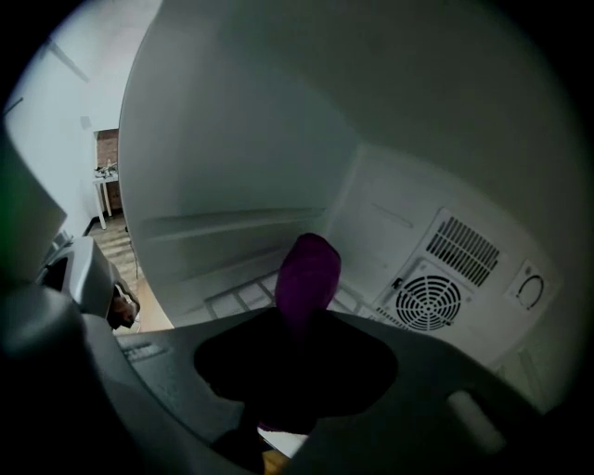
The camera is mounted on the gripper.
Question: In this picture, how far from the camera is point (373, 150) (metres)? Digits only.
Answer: 0.137

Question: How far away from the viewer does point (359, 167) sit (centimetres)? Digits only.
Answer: 15.3

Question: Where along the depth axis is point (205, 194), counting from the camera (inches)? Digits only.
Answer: 2.7

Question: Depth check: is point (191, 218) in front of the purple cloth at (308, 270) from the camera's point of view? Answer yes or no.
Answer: yes

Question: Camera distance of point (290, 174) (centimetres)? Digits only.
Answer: 10.6

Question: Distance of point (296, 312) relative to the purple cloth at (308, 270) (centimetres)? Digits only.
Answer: 3.3

